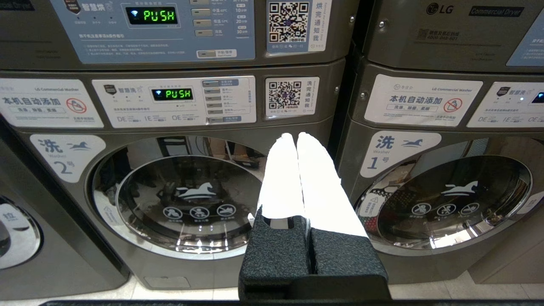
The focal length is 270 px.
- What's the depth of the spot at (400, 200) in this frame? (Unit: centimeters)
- 76.6 centimeters
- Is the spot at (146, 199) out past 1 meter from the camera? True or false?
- false
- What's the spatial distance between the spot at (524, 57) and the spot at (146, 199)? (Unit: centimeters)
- 85.0 centimeters
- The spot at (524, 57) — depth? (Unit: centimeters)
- 46.4 centimeters
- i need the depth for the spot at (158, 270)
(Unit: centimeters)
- 101.1 centimeters
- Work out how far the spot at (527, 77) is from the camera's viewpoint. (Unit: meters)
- 0.492 meters
